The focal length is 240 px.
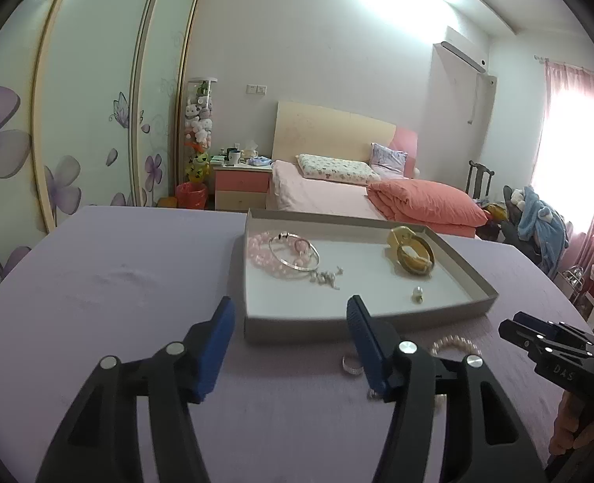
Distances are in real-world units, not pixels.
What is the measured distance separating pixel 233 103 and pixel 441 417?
7.453ft

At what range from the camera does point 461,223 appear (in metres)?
1.220

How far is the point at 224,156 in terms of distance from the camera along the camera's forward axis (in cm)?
190.6

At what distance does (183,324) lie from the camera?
0.190 metres

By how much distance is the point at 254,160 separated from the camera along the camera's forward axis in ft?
6.256

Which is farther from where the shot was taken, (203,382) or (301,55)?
(301,55)

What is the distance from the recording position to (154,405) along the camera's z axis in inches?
1.78

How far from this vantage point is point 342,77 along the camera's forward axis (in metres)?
1.836

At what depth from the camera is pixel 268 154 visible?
2.112 m

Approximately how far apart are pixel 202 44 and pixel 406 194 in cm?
207.2

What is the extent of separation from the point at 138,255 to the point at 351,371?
27.7 centimetres

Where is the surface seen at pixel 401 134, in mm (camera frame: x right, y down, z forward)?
(1076, -1090, 2126)

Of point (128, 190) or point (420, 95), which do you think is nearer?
point (128, 190)

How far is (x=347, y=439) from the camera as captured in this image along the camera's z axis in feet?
0.404

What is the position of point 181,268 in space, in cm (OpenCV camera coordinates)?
(-13.4, 3.1, 25.7)

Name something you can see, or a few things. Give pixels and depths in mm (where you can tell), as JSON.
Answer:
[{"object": "bed", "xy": [332, 194], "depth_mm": 1539}, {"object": "pearl earring", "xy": [418, 294], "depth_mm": 267}, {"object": "grey tray", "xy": [465, 269], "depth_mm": 308}, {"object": "flowered wardrobe", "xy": [77, 123]}, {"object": "silver bangle", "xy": [292, 253]}]

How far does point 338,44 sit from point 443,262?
2276 millimetres

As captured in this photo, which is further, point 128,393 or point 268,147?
point 268,147
